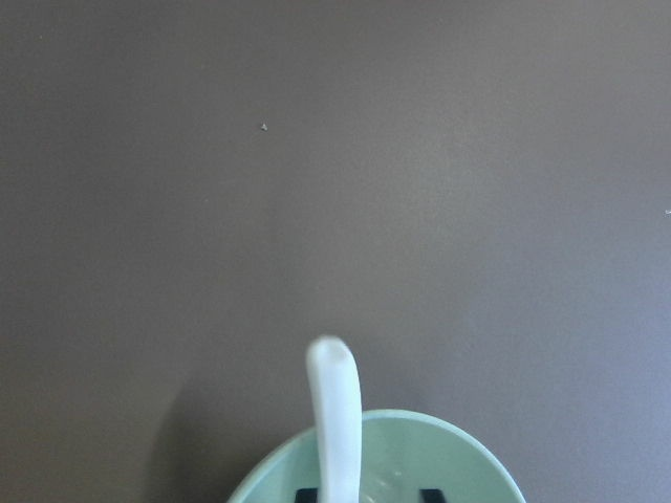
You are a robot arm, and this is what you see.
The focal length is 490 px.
Which one is closer to the lens, the surface at (x=471, y=376) or the surface at (x=601, y=39), in this image? Answer in a sentence. It's the surface at (x=471, y=376).
Does the surface at (x=500, y=93) fall at a range of less than 16 cm from the camera? No
Check whether the distance from the camera to the surface at (x=355, y=365) is below 49 cm. Yes
Is the surface at (x=511, y=446) farther from the camera than the surface at (x=94, y=385)? Yes
what depth is the surface at (x=172, y=156) at
Measure in cm. Tell me briefly. Roughly 22.8 cm from the viewpoint.
